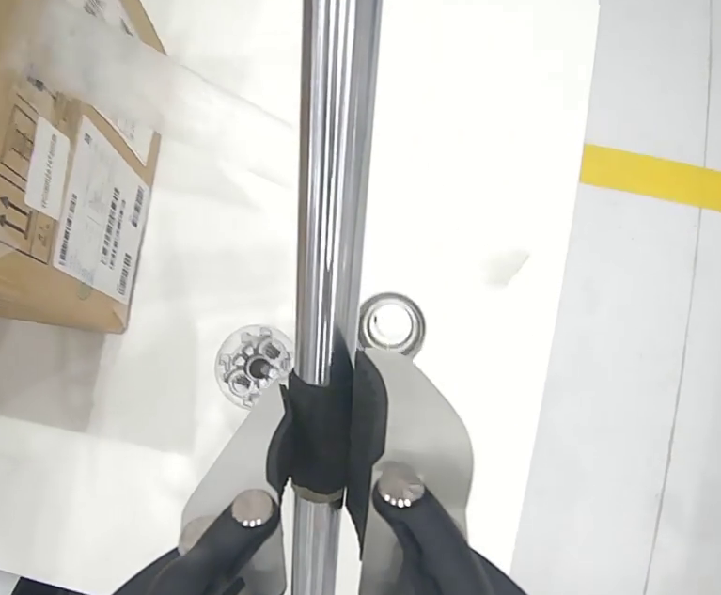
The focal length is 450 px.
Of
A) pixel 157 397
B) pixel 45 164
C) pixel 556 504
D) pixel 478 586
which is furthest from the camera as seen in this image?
pixel 556 504

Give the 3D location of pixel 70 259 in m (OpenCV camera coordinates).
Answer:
(-0.190, -0.022, 0.290)

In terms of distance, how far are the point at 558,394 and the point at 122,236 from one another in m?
0.88

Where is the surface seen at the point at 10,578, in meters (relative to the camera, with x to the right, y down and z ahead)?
(-0.523, 0.416, 0.581)

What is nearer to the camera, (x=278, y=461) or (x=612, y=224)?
(x=278, y=461)

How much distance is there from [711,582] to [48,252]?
120.8cm

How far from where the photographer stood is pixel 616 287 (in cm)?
100.7

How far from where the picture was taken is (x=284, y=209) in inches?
15.20

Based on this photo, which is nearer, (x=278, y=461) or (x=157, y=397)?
(x=278, y=461)

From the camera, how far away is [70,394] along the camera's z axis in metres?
0.35

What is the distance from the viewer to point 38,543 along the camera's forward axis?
1.056ft

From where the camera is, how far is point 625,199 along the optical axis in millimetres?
1063

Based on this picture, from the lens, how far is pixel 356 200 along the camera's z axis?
100 mm

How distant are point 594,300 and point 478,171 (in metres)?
0.74

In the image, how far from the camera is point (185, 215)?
0.38 meters

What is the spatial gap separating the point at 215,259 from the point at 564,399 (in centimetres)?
81.9

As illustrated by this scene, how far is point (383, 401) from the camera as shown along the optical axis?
0.10 m
